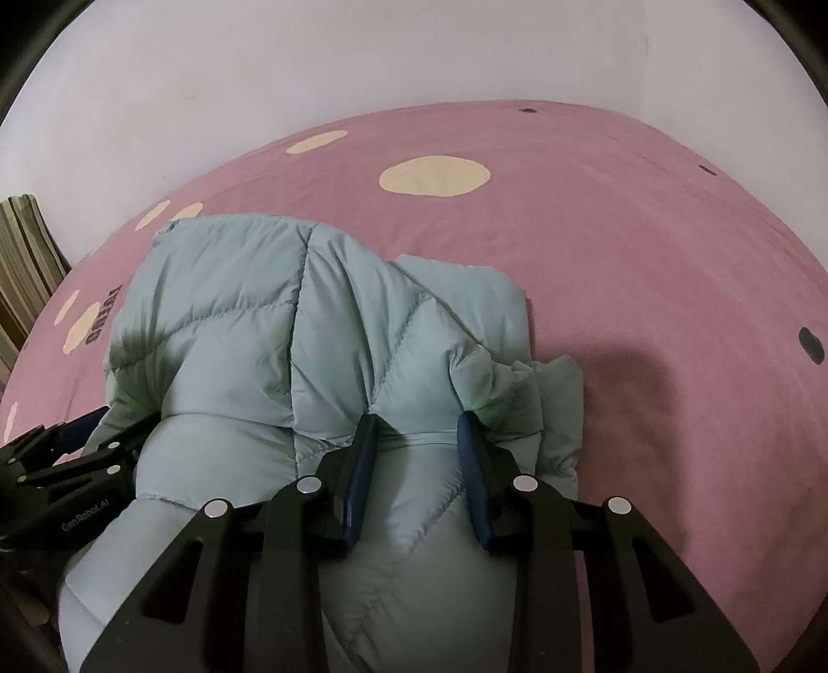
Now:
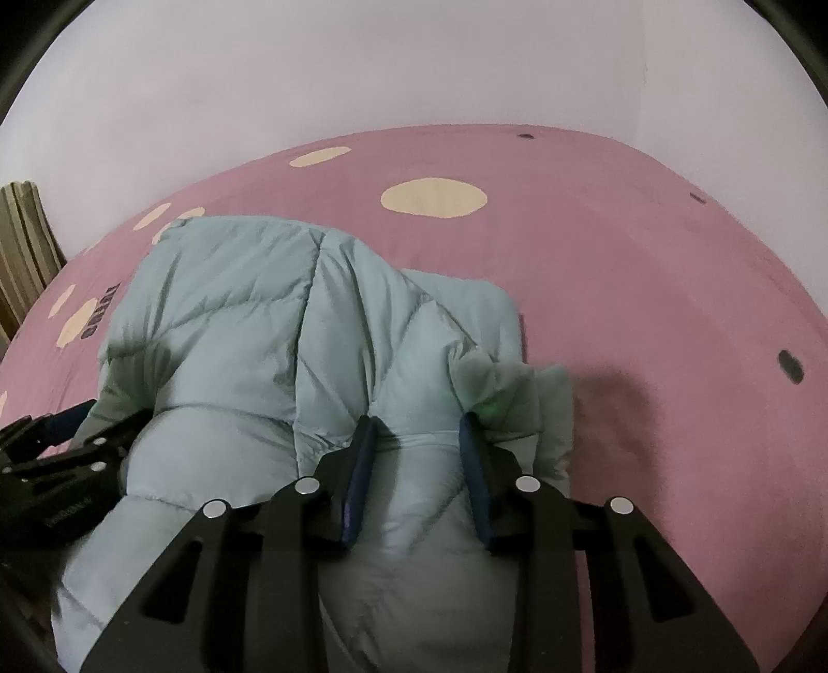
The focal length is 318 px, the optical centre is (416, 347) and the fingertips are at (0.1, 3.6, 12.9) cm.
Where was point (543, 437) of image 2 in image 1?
[546, 435]
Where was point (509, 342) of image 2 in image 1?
[516, 332]
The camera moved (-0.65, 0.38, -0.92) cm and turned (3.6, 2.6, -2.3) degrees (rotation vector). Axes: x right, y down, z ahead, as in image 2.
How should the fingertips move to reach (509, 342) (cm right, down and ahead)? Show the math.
Match in image 1: (516, 332)
Lens distortion: too large to triangulate
Depth ≈ 14.4 cm
Right of the camera ≈ 4.4 cm
Down from the camera ≈ -0.2 cm
Offset = (right, down, depth) − fingertips = (4.4, -0.2, 14.4) − (0.1, 3.6, 12.9) = (4.3, -3.8, 1.5) cm
Would closing now pinch that exact spot? no
